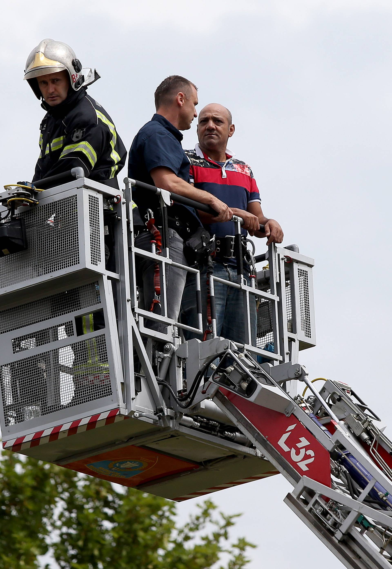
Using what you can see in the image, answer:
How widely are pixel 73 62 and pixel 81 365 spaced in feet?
10.2

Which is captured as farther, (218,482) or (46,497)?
(46,497)

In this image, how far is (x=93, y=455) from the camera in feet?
61.0

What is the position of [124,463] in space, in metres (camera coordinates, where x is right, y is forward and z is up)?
(-0.65, 19.27, -1.63)

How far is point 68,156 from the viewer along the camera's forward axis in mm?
18094

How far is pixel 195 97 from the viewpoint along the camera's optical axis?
20.6 metres

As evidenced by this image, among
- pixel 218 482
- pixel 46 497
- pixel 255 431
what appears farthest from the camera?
pixel 46 497

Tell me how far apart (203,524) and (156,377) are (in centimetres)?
2144

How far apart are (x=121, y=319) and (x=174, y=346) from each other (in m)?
0.77

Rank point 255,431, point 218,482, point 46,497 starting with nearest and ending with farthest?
1. point 255,431
2. point 218,482
3. point 46,497

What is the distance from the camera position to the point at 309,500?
51.7 ft

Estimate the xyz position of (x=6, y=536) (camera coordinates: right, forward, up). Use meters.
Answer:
(-3.66, 41.06, -4.88)

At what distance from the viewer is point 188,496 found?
21094 millimetres

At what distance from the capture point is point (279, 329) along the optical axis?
20812 millimetres

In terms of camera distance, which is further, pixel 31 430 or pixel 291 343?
pixel 291 343

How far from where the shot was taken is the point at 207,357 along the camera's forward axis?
17.5 meters

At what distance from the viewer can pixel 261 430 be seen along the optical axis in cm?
1678

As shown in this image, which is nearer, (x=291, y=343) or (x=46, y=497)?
(x=291, y=343)

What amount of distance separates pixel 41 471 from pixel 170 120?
23.0 m

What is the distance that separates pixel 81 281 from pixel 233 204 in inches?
140

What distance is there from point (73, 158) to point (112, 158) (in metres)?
0.81

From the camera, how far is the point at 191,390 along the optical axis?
1741 centimetres

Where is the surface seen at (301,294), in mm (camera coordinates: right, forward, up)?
(1063, 21484, -98)
